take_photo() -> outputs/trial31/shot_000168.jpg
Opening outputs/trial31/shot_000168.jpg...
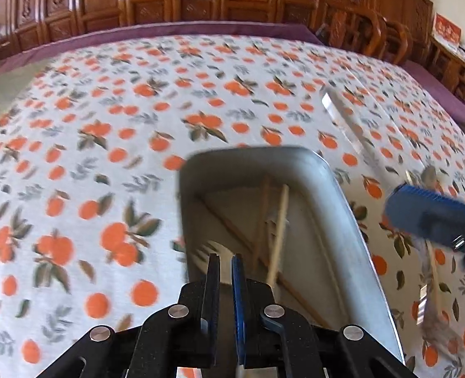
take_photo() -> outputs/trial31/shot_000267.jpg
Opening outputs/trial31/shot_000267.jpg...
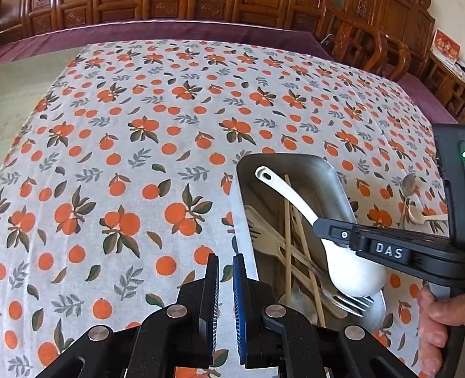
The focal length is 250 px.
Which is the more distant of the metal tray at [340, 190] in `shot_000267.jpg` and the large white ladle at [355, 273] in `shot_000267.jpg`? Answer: the metal tray
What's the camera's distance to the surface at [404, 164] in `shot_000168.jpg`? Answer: approximately 12 inches
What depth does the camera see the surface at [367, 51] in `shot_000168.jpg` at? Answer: approximately 26 inches
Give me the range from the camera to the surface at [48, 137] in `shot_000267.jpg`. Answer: approximately 13 inches
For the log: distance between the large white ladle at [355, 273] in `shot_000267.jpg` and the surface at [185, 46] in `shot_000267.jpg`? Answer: approximately 23 inches
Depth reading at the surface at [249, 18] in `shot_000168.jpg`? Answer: approximately 40 inches
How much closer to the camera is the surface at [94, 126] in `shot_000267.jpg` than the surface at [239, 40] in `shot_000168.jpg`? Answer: 7 inches
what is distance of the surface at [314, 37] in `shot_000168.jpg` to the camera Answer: approximately 36 inches
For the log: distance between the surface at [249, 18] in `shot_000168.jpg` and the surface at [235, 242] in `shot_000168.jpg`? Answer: approximately 46 inches
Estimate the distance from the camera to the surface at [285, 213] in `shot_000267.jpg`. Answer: approximately 11 inches
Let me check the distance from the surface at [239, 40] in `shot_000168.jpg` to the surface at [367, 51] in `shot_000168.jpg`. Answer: approximately 19 inches
